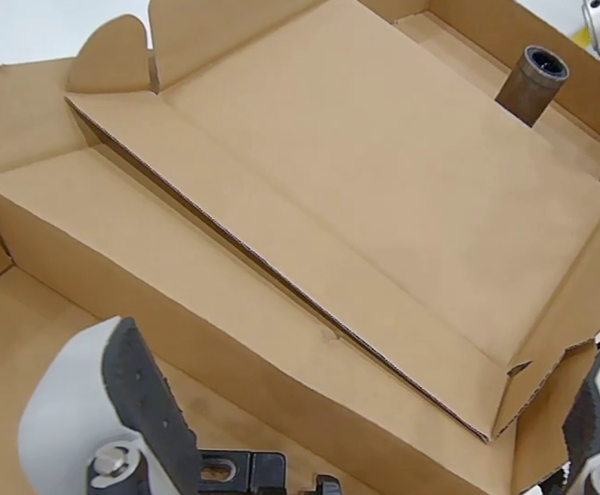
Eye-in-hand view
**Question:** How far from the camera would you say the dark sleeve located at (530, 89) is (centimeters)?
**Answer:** 44.1 centimeters

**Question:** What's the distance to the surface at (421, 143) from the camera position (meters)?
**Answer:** 0.343 meters

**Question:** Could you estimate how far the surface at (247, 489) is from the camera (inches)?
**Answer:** 7.9 inches

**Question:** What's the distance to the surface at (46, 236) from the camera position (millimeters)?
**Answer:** 240 millimeters

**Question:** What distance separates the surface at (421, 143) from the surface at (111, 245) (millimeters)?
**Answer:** 230 millimeters

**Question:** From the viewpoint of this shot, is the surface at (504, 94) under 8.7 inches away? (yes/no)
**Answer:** no

